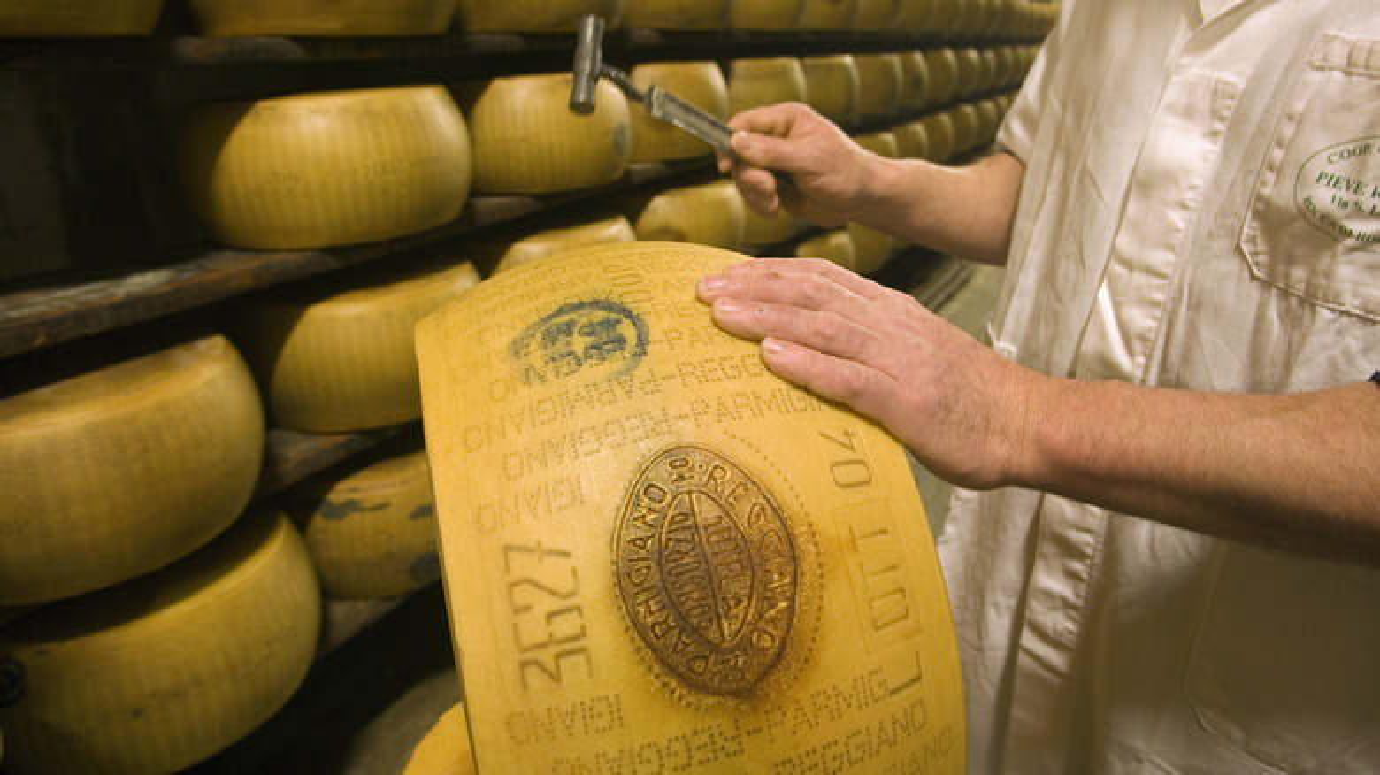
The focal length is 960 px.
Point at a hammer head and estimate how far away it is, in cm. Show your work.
Pixel: (586, 64)
Endpoints: (581, 112), (593, 15)
Size in pixels = sqrt((593 - 581)**2 + (112 - 15)**2) = 98 px
Physical size ~ 7.7 cm
Depth = focal length * physical size / size in pixels = 960 * 7.7 / 98 = 75.4 cm
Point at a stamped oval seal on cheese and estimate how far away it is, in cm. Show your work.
Pixel: (706, 570)
Endpoints: (674, 446), (738, 696)
Size in pixels = sqrt((738 - 674)**2 + (696 - 446)**2) = 258 px
Physical size ~ 12.3 cm
Depth = focal length * physical size / size in pixels = 960 * 12.3 / 258 = 45.8 cm
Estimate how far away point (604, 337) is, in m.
0.509
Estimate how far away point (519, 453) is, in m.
0.473
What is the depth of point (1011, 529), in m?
0.797
